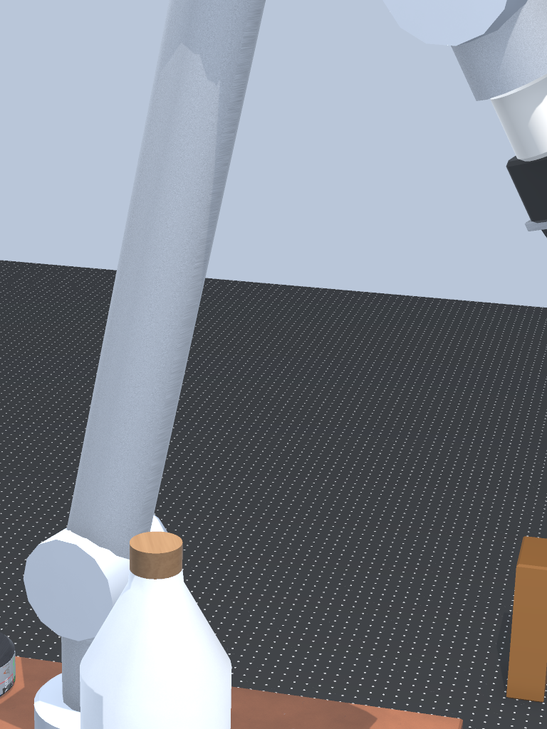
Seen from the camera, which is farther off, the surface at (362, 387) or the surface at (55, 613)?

the surface at (362, 387)

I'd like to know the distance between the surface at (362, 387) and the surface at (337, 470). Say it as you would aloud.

two feet

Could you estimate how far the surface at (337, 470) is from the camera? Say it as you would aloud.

fourteen feet

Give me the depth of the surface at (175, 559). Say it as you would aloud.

three feet

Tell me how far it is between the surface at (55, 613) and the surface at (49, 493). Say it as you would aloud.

nine feet

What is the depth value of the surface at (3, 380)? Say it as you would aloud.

sixteen feet

